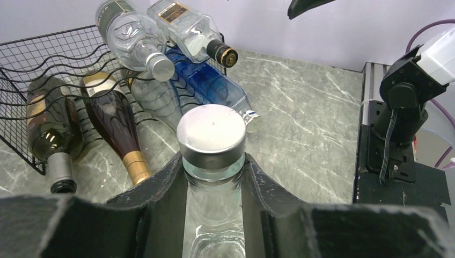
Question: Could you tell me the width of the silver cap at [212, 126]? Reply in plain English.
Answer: Just about 1.2 inches.

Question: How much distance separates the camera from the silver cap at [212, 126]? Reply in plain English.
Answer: 4.3 inches.

